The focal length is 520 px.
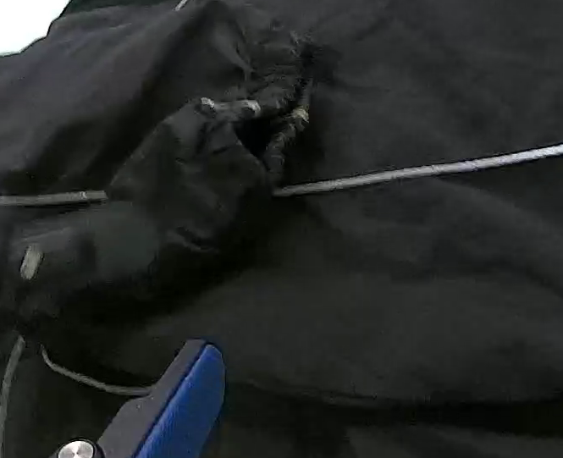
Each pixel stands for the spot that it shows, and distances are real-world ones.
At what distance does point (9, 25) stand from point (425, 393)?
1.746 ft

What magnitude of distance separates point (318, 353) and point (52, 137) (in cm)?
12.9

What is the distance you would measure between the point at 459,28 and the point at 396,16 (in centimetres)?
2.7

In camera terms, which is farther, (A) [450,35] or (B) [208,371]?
(A) [450,35]

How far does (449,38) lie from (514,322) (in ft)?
0.356

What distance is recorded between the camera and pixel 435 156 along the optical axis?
0.179 m

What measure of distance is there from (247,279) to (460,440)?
0.096 m

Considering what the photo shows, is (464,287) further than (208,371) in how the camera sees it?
Yes

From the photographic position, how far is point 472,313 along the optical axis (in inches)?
6.36

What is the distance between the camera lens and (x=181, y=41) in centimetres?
19.6

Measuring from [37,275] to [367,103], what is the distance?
0.469 ft

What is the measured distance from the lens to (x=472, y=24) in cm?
18.1

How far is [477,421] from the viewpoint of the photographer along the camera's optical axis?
0.163m

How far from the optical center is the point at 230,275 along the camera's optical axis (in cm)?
19.7

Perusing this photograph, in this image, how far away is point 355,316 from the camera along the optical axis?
0.581 ft

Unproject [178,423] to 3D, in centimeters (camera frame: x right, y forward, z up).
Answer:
(-2.1, 9.5, -3.7)

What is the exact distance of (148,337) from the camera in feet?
0.656

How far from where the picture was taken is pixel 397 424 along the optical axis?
0.575ft

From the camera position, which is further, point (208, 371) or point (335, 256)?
point (335, 256)

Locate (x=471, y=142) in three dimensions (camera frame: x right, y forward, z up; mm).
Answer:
(67, 176, 31)

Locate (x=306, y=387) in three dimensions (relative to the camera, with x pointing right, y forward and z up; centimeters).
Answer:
(0.7, 17.6, -5.4)
